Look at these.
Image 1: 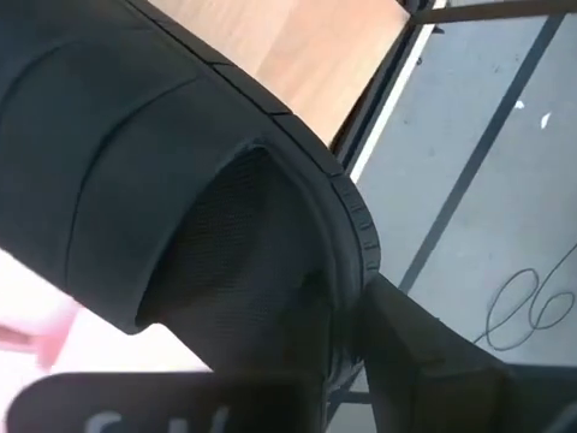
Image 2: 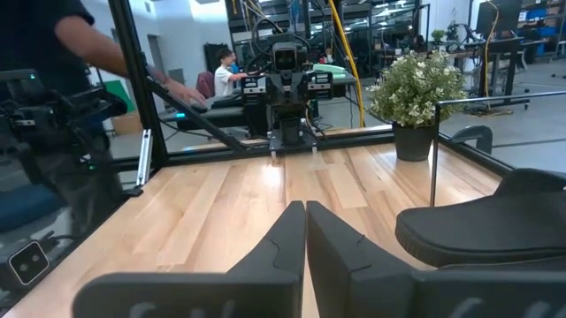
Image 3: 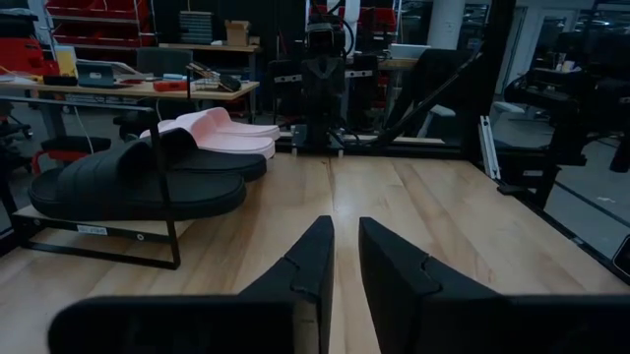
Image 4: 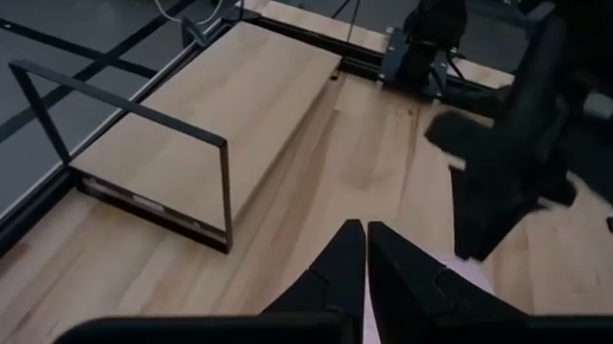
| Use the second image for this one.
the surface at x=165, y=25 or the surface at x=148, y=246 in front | surface at x=148, y=246 |
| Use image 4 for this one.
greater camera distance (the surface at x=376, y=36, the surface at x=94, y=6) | surface at x=94, y=6 |
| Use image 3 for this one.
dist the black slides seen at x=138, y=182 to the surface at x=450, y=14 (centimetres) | 540 |
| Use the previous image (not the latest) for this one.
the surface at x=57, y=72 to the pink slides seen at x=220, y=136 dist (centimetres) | 249 |
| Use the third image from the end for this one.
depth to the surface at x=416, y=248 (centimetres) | 26 |
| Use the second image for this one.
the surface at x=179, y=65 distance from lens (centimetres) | 502 |
